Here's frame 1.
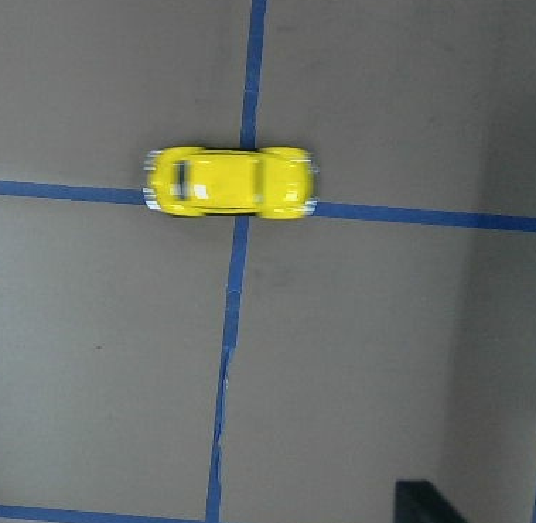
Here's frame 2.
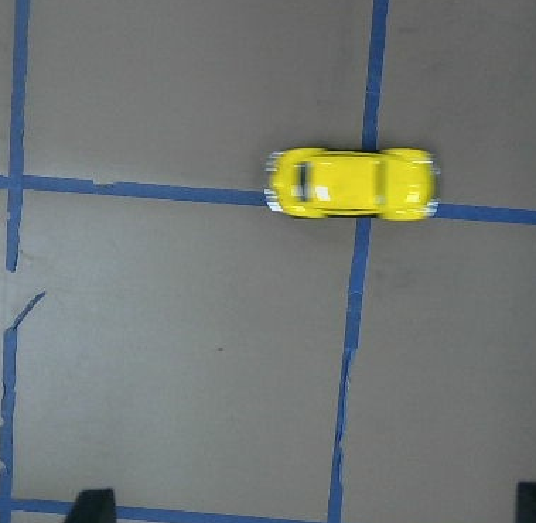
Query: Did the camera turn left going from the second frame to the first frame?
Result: no
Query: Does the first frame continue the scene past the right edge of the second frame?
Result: yes
